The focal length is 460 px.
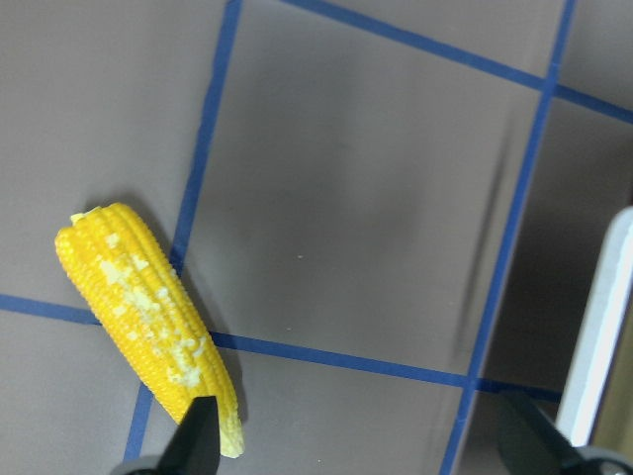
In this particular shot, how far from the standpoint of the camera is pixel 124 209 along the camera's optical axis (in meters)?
0.274

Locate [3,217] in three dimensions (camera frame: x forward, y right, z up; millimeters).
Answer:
(289, -200, 14)

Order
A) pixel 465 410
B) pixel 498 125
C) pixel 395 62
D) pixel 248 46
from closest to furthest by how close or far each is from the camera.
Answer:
pixel 248 46 → pixel 395 62 → pixel 498 125 → pixel 465 410

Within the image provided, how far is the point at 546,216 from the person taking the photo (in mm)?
371

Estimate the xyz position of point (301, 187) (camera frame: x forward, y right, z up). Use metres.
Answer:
(0.326, -0.013, 0.037)

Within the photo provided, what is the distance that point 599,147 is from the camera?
37.4cm

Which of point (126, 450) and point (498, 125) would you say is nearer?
point (126, 450)

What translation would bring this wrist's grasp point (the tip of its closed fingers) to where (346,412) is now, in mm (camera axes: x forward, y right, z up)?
(193, 9, -76)

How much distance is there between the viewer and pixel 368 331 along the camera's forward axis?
349 millimetres

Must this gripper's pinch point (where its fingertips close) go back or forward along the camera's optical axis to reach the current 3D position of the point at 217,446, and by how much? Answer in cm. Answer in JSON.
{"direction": "back", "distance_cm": 1.8}

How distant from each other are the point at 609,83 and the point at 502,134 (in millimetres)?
104

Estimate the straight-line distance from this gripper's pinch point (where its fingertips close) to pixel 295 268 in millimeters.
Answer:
178

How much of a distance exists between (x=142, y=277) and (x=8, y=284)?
100 mm

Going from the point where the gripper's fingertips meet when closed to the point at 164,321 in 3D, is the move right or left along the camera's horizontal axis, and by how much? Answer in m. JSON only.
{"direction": "left", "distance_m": 0.104}

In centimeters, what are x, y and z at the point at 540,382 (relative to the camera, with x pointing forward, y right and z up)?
(38.8, 18.8, -12.1)

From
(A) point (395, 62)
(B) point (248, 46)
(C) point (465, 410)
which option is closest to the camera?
(B) point (248, 46)

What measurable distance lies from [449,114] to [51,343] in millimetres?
322

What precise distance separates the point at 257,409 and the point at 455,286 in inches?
6.99

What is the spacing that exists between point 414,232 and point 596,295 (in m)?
0.148

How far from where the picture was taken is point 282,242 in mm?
328

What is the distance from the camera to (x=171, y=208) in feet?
1.015

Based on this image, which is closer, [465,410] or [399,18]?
[399,18]

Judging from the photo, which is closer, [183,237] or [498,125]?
[183,237]

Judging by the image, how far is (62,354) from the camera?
0.306m

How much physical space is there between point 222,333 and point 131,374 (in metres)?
0.067

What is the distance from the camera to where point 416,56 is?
0.333 meters

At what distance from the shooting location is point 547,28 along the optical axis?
351 mm
